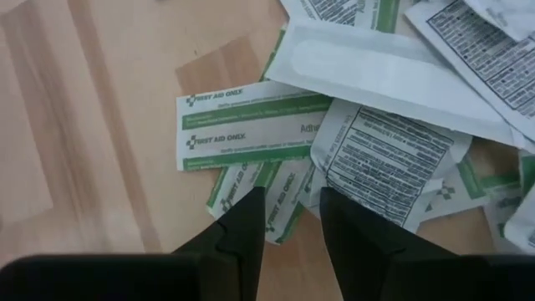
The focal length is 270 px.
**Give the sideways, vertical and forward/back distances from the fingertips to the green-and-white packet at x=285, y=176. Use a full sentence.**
In gripper coordinates, the offset from the fingertips to the green-and-white packet at x=285, y=176 is 0.3 cm left, 0.8 cm up and 0.3 cm forward.

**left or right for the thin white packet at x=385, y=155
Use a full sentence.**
Relative to the gripper, the thin white packet at x=385, y=155 is on the right.

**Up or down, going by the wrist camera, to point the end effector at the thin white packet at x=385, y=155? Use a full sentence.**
To aim directly at the thin white packet at x=385, y=155, the end effector must shift, in its own camera frame, up.

